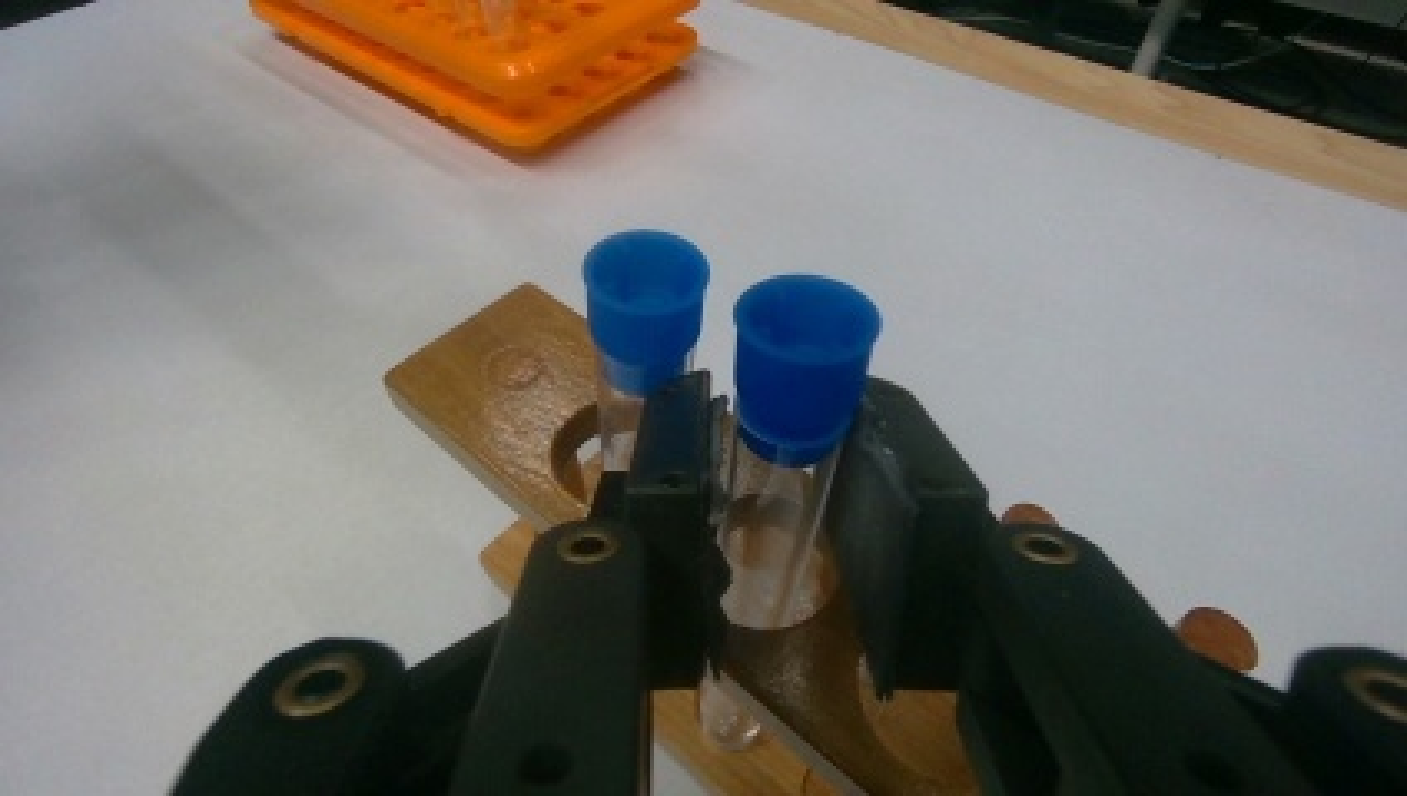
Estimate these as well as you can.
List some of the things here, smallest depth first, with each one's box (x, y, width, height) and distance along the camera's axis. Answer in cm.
- wooden test tube rack: [385, 285, 587, 511]; 12.8 cm
- orange plastic tube rack: [252, 0, 445, 149]; 29.4 cm

